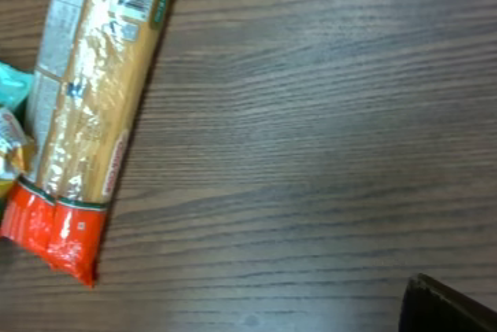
Looking down the gripper's axis, the fingertips are behind the pasta pack @ [97, 83] by 8 inches.
To line the gripper up with the pasta pack @ [97, 83], it needs to move 2 inches to the left.
